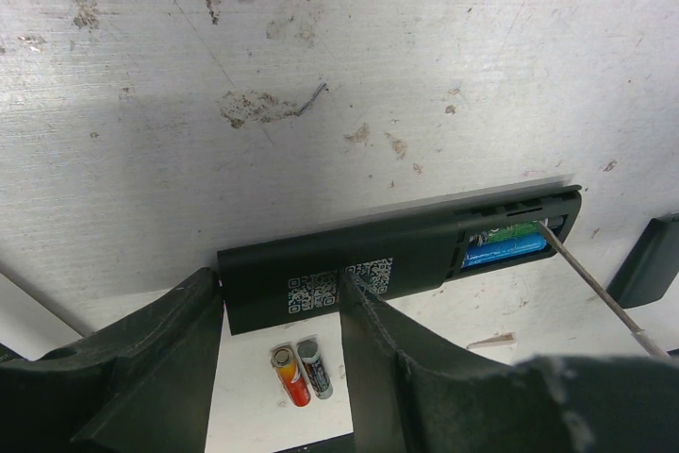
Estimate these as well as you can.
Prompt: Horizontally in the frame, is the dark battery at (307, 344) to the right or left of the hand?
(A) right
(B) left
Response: A

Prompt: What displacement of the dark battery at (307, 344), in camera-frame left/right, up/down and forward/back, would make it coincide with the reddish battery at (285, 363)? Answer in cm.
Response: left by 1.1 centimetres, down by 0.7 centimetres, back by 0.6 centimetres

